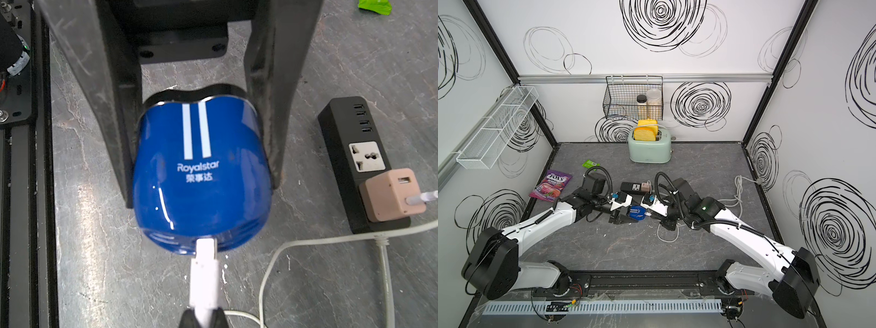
* **fingertip move to the glossy blue electric shaver at (200, 171):** Left by 0.1 inches, up by 2.0 inches and forward by 0.7 inches
* **lateral correction for the pale-pink adapter at (390, 194):** Right by 6.9 inches
* **L/R of the black power strip at (353, 157) w.r.t. gripper:** Right
* **remaining fingertip advance to the pale-pink adapter at (390, 194):** 5.6 inches
* **camera-to-black power strip at (353, 157) distance:** 11.4 inches
